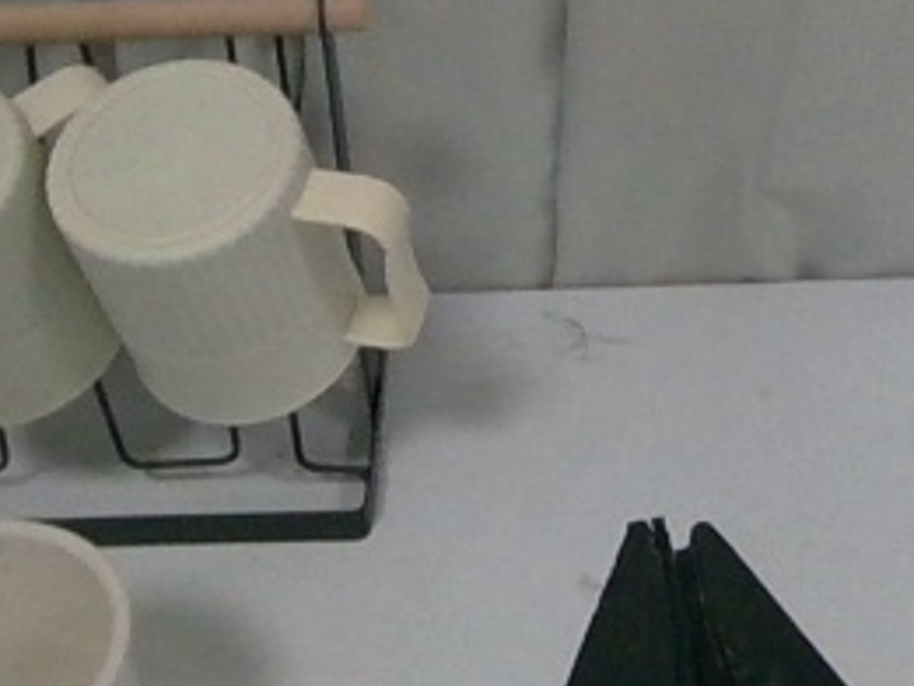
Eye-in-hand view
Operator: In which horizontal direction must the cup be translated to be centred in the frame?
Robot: right
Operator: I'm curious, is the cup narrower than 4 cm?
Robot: no
